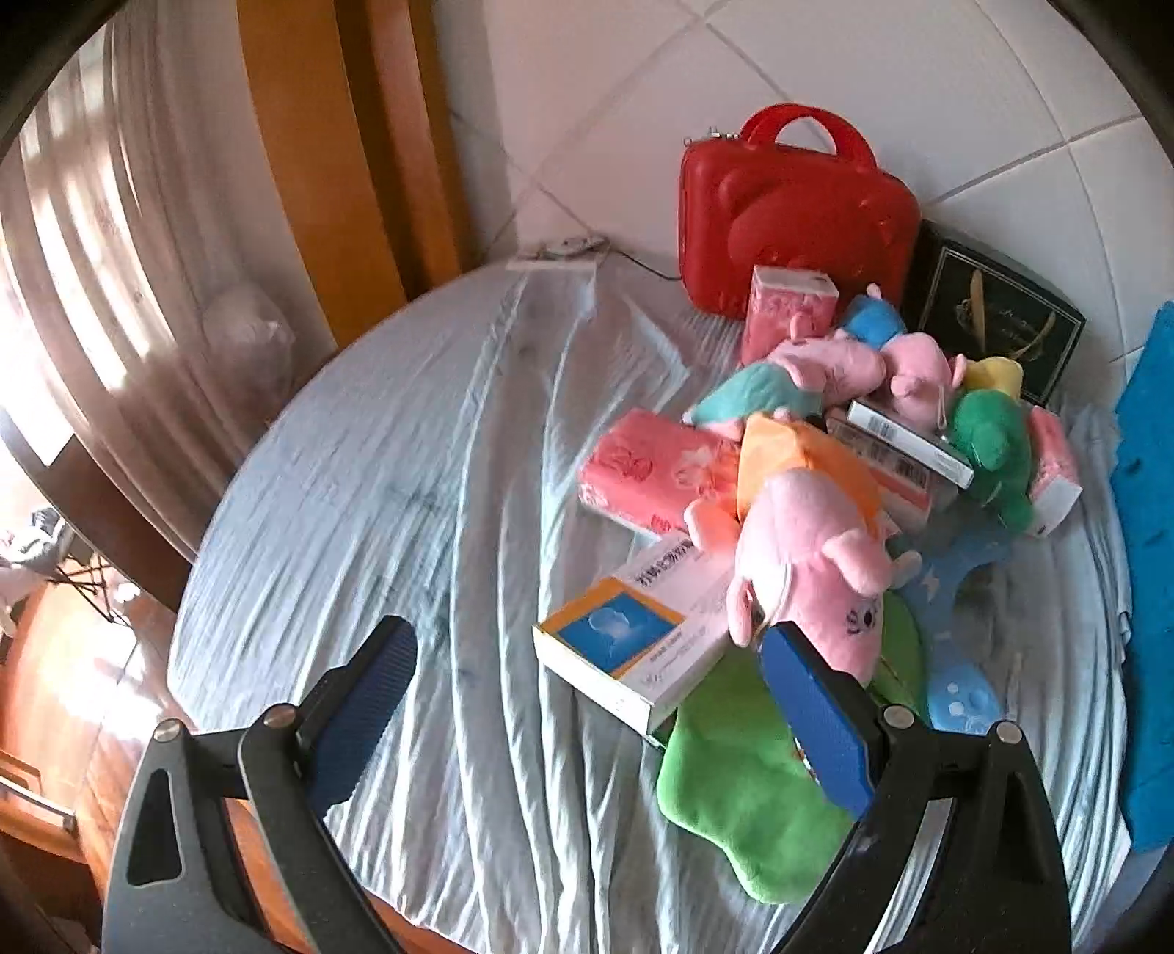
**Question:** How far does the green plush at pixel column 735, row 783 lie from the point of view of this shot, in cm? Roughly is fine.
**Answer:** approximately 18 cm

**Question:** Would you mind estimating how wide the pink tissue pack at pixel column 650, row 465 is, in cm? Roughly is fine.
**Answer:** approximately 10 cm

